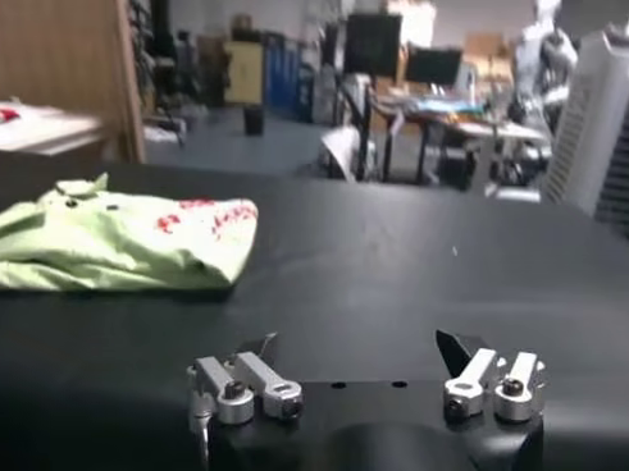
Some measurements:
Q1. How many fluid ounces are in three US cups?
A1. There are 24 US fluid ounces in three US cups.

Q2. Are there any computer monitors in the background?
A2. Yes, there are dark monitors in the background.

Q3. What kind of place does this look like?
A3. It looks like a cluttered lab or workshop with desks and equipment.

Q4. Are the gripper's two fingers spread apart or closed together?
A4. Spread apart

Q5. Could you estimate how far the T-shirt at 100,243 is from the camera? Report lengths in m. Roughly is fine.
A5. 0.4 metres.

